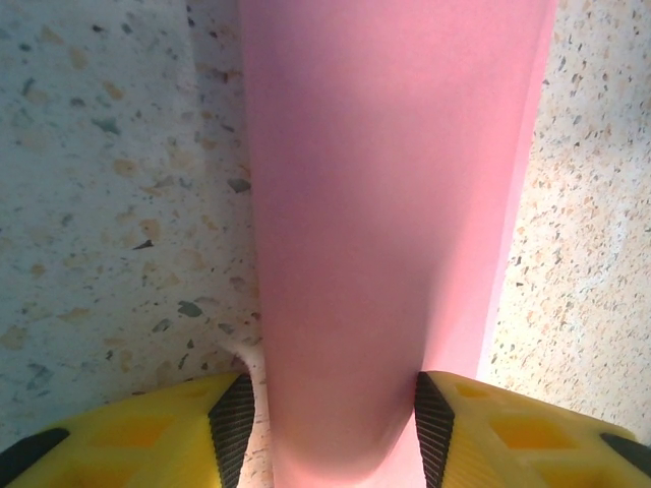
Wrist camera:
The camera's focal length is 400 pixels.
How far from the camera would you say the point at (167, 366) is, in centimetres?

Close to 8.0 cm.

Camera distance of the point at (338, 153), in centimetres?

Estimated at 7.0 cm.

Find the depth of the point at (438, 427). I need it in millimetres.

The point at (438, 427) sits about 75 mm away.

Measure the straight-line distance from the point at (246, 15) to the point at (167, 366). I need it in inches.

Looks like 2.6 in.

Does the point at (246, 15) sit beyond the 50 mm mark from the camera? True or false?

true

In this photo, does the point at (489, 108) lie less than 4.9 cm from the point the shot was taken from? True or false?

false

